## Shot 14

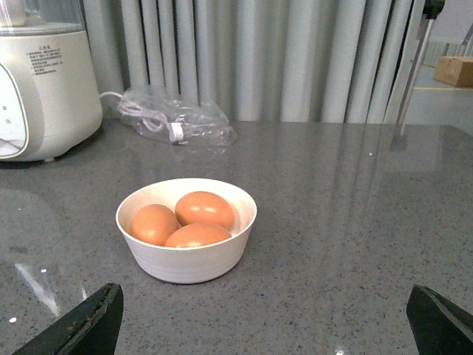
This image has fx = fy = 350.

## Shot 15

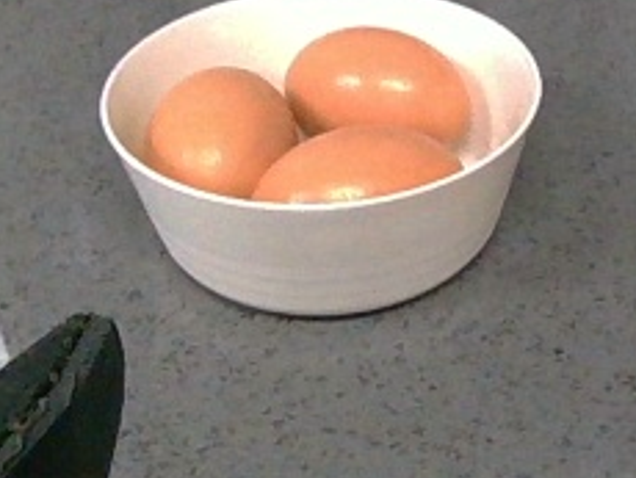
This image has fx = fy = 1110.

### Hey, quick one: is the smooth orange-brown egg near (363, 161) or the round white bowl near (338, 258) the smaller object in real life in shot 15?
smooth orange-brown egg

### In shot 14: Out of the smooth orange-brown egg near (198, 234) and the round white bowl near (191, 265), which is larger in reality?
round white bowl

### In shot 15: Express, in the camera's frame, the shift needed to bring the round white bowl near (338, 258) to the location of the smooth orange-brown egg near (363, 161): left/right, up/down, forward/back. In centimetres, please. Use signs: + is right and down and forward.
[0.5, -2.3, 0.9]

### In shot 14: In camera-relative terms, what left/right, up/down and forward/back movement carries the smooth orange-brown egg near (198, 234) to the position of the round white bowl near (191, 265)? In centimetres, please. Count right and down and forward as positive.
[-0.4, 2.3, -0.9]

